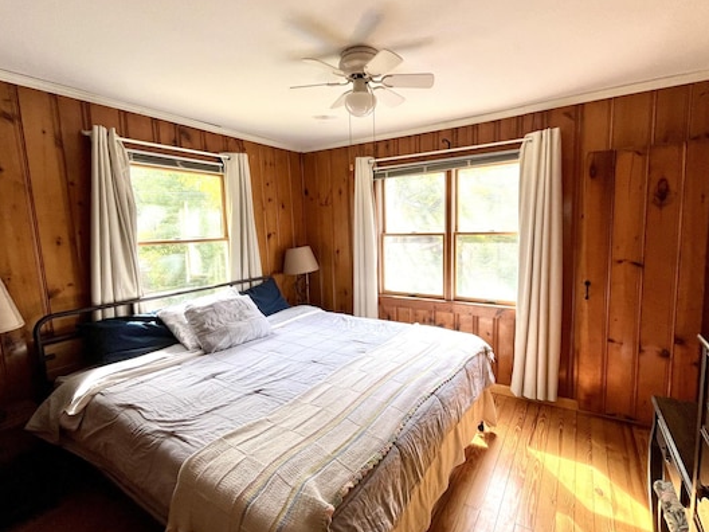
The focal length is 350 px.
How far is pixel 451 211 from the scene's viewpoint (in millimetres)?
3347

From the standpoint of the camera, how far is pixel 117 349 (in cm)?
225

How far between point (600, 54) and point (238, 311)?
2837mm

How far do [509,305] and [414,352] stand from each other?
1.35 m

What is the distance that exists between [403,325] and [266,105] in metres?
2.02

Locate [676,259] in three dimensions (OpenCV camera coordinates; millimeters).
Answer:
(2156, -41, 2357)

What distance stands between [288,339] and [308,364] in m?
0.56

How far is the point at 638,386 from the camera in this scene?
2.55 m

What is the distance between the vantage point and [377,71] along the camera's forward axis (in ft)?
6.00

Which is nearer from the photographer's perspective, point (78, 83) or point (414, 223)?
point (78, 83)

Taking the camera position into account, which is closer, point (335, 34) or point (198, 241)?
point (335, 34)

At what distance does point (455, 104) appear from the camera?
275 centimetres

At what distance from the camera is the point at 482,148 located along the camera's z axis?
10.1ft

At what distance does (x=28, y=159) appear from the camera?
2183mm

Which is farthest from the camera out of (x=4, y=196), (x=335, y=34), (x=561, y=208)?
(x=561, y=208)

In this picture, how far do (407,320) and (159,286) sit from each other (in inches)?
91.8

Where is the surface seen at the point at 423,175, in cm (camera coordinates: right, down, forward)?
(68, -89, 344)

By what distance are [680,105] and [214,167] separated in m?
3.55

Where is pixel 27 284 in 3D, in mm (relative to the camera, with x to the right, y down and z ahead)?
(-2027, 112, 2182)

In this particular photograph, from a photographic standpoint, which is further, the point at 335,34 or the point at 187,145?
the point at 187,145

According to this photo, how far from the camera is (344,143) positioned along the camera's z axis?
3.83 meters

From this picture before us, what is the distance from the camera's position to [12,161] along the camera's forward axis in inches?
83.5

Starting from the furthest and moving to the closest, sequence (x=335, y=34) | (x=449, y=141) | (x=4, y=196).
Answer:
(x=449, y=141)
(x=4, y=196)
(x=335, y=34)
